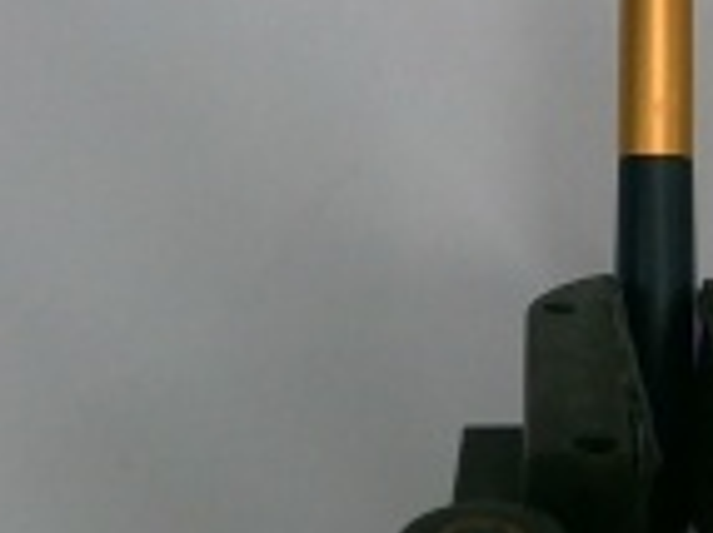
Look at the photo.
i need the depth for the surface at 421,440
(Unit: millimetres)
The camera is 133 mm from the surface at 421,440.
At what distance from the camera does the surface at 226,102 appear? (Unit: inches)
5.6 in.
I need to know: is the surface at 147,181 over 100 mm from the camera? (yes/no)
yes
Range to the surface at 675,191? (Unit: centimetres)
It's roughly 8.5 cm from the lens.
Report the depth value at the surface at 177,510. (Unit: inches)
It's 5.5 in away.
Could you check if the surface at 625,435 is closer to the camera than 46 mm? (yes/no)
no
